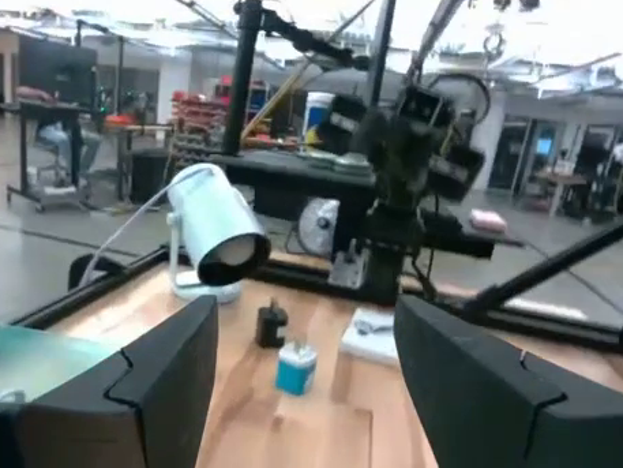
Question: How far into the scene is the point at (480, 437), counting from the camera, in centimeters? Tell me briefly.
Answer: Depth: 7.4 cm.

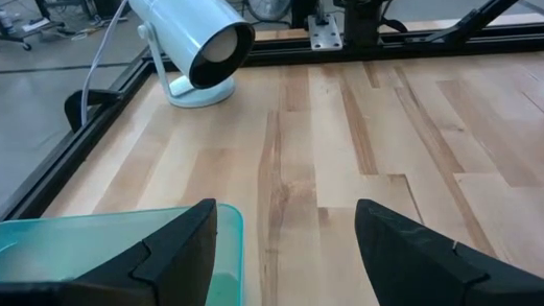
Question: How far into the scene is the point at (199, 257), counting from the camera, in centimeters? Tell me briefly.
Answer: Depth: 8.3 cm.

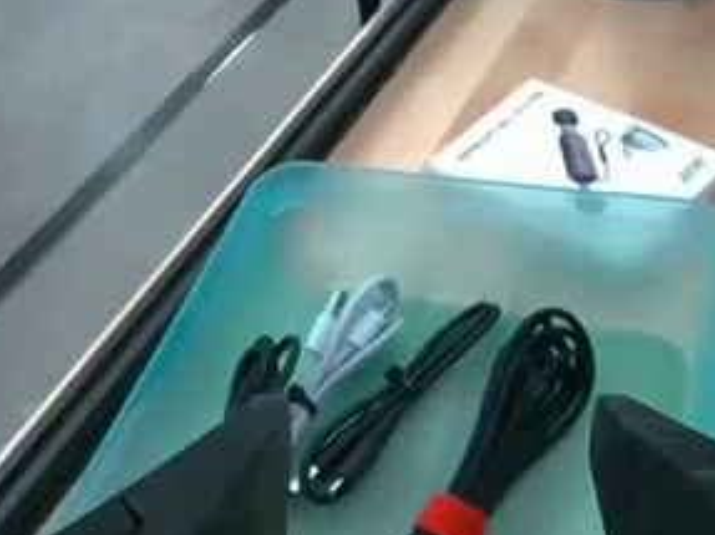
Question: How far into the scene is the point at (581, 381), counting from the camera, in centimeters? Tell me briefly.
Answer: Depth: 30.8 cm.

